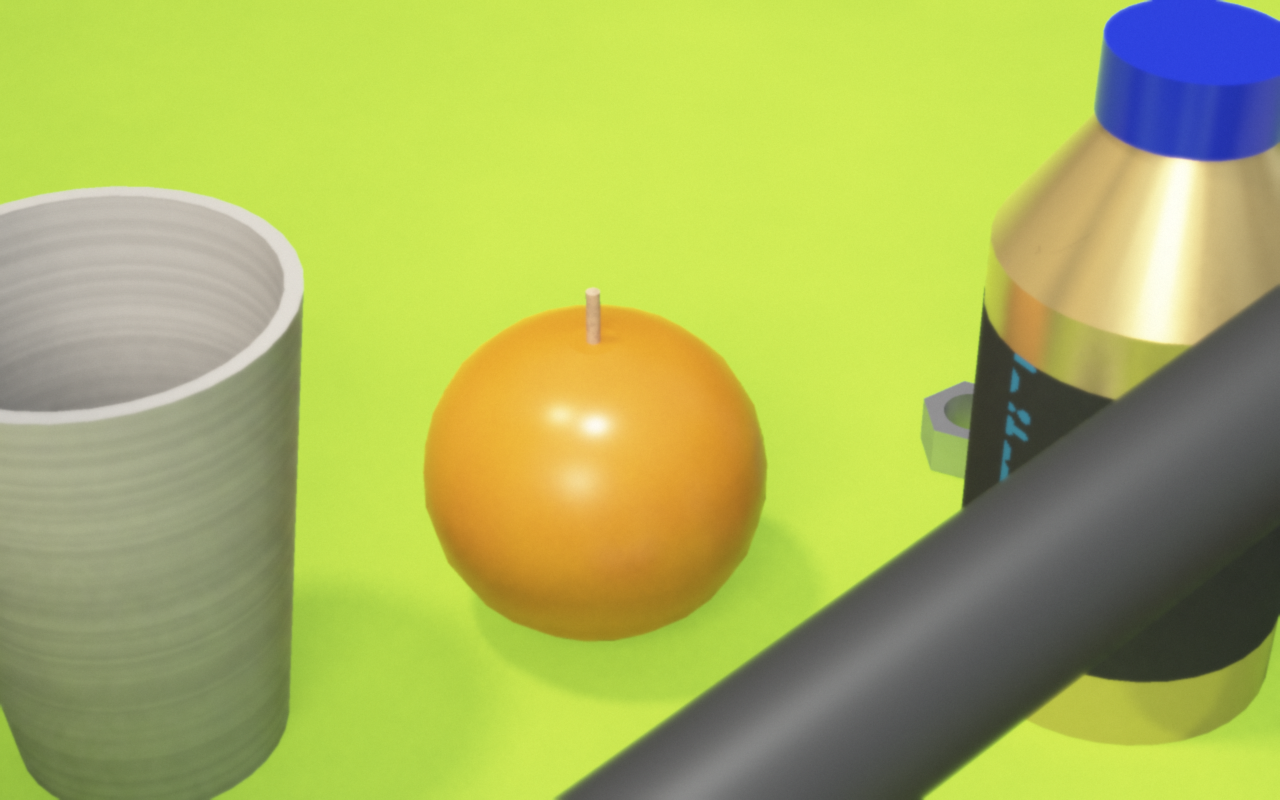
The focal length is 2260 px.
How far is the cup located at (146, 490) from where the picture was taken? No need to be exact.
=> The camera's distance to the cup located at (146, 490) comes out to 335 mm.
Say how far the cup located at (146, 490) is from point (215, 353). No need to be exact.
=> The 3D distance between the cup located at (146, 490) and point (215, 353) comes to 54 mm.
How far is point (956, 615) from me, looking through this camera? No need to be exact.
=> In this image, the depth of point (956, 615) is roughly 228 mm.
